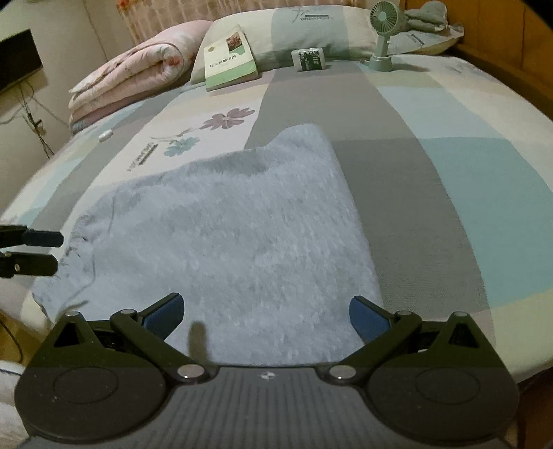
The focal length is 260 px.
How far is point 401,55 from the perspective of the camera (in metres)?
0.64

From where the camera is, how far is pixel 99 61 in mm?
1696

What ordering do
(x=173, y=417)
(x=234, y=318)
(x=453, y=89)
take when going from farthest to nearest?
1. (x=453, y=89)
2. (x=234, y=318)
3. (x=173, y=417)

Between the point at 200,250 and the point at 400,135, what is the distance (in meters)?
0.29

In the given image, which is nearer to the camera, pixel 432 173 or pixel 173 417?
pixel 173 417

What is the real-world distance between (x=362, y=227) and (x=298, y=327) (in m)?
0.11

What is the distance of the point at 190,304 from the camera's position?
0.18m

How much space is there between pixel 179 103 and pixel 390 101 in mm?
587

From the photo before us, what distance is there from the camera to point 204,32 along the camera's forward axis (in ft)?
2.87

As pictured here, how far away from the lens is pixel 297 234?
0.678 feet

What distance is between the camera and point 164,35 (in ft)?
2.58

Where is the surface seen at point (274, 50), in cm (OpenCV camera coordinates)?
(1.2, -58.8, 65.0)

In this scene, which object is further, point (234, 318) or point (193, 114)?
point (193, 114)

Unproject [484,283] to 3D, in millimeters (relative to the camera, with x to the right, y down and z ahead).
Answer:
(170, 35, 151)

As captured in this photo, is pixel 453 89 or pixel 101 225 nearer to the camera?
pixel 101 225

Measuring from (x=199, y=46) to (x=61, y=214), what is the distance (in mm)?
903

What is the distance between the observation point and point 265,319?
159mm

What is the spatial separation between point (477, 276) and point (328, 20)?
2.737ft

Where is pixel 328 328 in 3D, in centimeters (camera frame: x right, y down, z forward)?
(3.5, 5.4, 14.6)

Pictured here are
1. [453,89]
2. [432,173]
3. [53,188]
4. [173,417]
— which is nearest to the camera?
[173,417]

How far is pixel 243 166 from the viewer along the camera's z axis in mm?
278

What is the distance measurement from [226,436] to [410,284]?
0.18m

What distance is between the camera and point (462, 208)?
0.20 meters
